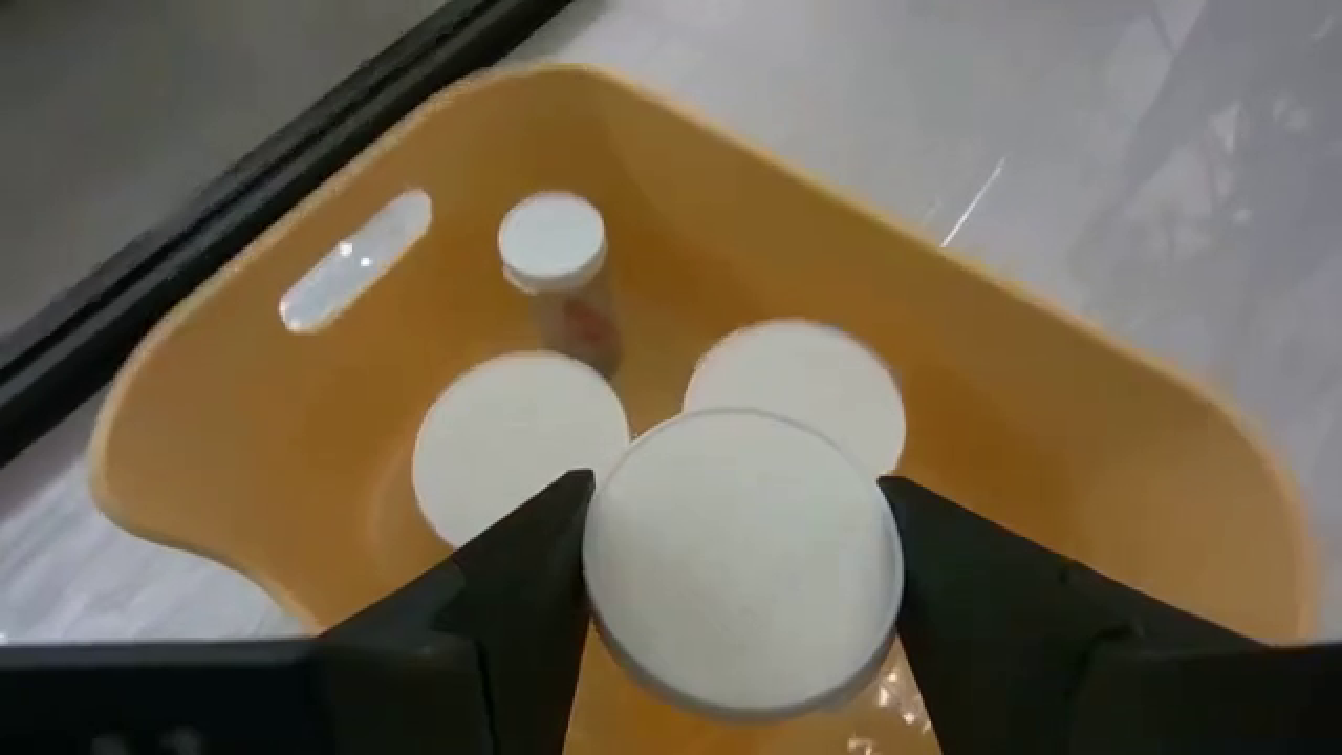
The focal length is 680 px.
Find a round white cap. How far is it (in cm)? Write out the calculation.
Location: (525, 422)
Opposite edges: (413, 482), (609, 387)
Apparent size = √((609 − 413)² + (482 − 387)²) = 218 px
Physical size ≈ 4.5 cm
Depth = focal length × physical size / apparent size = 680 × 4.5 / 218 = 14.0 cm
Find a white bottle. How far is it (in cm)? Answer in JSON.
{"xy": [552, 231], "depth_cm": 17.1}
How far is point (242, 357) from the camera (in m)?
0.15
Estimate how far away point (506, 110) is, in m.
0.17
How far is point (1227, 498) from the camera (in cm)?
12.6
